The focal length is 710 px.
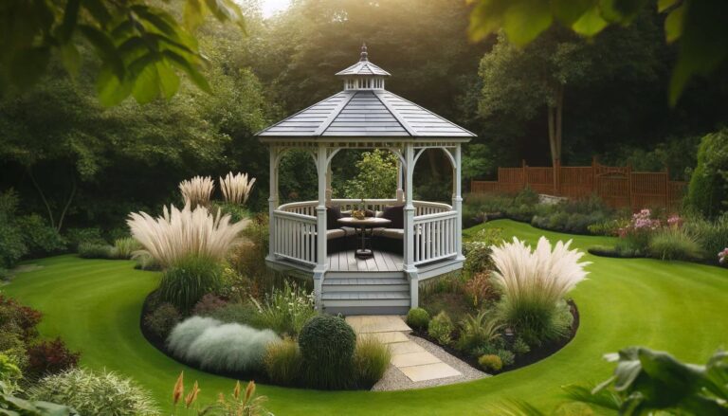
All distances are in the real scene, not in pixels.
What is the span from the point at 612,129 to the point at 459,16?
7604mm

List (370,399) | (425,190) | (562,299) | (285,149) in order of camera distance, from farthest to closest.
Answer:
(425,190), (285,149), (562,299), (370,399)

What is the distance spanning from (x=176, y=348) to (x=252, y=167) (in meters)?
12.9

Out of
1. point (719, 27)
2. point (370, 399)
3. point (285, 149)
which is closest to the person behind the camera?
point (719, 27)

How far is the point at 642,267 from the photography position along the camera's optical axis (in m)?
13.8

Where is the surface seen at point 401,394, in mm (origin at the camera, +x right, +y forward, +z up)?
(421, 7953, -2101)

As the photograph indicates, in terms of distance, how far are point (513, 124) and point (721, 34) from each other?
1077 inches

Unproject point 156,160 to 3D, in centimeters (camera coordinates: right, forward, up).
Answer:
(-566, 1933, 130)

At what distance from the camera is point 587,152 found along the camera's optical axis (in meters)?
27.8

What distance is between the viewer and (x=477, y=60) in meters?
29.0

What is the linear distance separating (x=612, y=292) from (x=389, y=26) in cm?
1977

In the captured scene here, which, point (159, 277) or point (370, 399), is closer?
point (370, 399)

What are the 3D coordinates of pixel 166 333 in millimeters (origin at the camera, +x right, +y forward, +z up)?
(-2803, 10023, -1775)

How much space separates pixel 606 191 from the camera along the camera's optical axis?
2233 centimetres

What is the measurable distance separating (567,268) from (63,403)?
20.9 ft

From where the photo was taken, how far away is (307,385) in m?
8.26

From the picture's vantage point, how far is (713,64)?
110 cm

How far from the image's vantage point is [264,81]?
1262 inches

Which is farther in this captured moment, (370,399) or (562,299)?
(562,299)

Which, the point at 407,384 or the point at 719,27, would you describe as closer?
the point at 719,27

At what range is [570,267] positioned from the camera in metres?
9.51

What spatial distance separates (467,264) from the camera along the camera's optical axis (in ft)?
42.2

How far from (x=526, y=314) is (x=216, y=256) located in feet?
15.7
